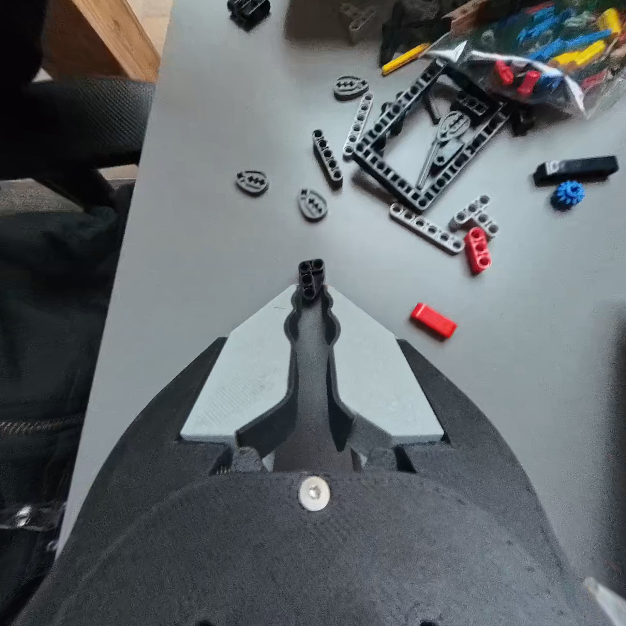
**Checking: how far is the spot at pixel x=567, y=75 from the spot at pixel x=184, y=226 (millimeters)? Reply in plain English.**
The spot at pixel x=567, y=75 and the spot at pixel x=184, y=226 are 231 mm apart.

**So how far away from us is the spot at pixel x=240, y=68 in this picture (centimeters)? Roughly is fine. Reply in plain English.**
Looking through the camera, the spot at pixel x=240, y=68 is about 19 cm away.

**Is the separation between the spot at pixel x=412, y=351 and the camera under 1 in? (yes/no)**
no

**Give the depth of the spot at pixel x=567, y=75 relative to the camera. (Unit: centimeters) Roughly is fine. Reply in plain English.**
The estimated depth of the spot at pixel x=567, y=75 from the camera is 14 cm.

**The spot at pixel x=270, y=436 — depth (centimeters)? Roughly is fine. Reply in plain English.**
Seen from the camera, the spot at pixel x=270, y=436 lies at a depth of 7 cm.

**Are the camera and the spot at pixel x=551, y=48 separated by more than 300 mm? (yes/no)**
no

